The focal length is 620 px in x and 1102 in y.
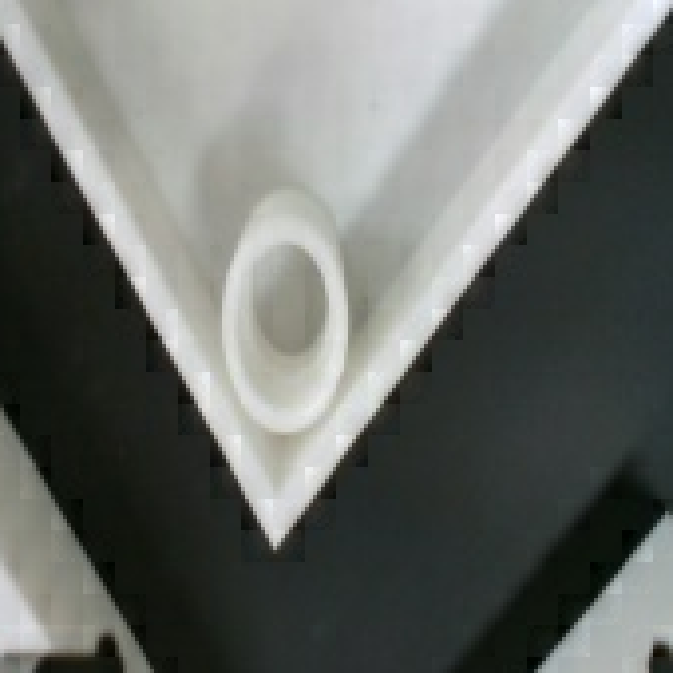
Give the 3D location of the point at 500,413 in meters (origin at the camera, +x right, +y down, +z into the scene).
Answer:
(0.051, 0.014, 0.193)

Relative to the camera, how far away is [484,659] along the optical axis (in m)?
0.206

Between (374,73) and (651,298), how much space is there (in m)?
0.093

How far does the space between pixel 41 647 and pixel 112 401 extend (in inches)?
1.67

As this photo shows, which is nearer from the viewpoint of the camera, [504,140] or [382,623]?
[504,140]

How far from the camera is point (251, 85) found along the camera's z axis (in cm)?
17.6

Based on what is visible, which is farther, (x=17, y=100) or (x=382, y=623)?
(x=382, y=623)

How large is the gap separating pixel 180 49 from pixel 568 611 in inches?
6.13

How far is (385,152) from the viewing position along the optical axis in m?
0.182

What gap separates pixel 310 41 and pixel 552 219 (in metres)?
0.076

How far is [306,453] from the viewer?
0.165 metres

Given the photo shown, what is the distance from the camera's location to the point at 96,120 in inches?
6.41

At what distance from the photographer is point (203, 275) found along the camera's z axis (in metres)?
0.182

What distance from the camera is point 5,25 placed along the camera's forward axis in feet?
0.487

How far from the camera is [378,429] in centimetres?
19.3

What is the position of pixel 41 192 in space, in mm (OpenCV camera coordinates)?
(-82, -23, 177)

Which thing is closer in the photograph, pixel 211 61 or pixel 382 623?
pixel 211 61

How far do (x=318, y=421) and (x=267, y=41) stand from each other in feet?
0.200

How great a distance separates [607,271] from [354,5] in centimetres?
8.8

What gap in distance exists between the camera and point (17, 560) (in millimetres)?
171

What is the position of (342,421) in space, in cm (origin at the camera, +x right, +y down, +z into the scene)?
(0.2, 1.3, 16.5)
